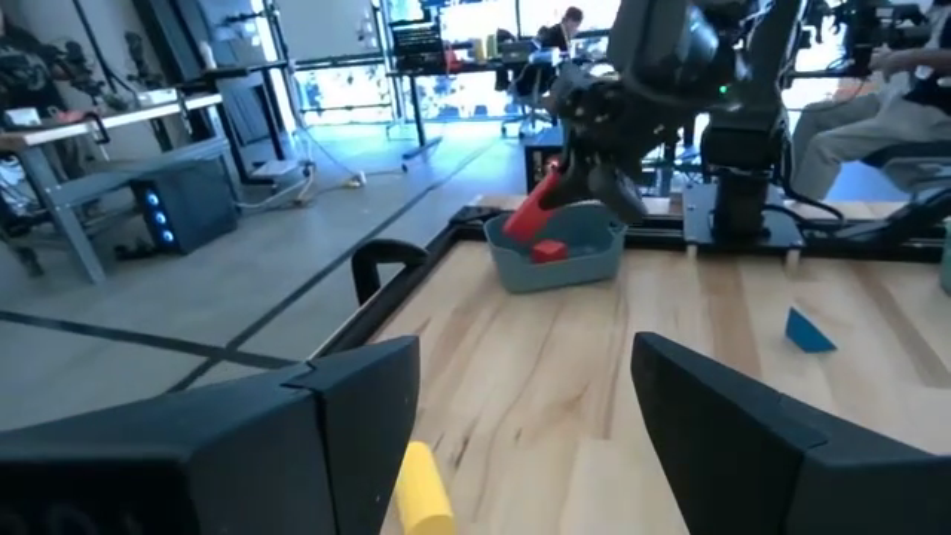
Which way would a fan aimed from the blue block at (804, 333) at the yellow block at (421, 491) push the air, left or right as seen by the camera? Left
Which side of the blue block at (804, 333), left or right in the image, would need padding to protect it from a sideways knock against the yellow block at (421, 491)? Left
